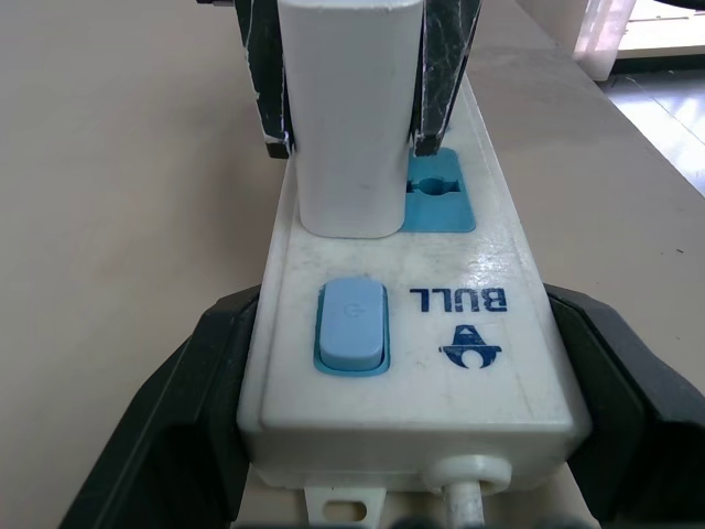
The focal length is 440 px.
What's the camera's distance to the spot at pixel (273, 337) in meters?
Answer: 0.078 m
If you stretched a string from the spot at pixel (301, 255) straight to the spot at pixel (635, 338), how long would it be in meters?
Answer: 0.063 m
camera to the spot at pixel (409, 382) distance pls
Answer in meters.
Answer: 0.073 m
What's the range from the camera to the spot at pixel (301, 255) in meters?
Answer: 0.092 m
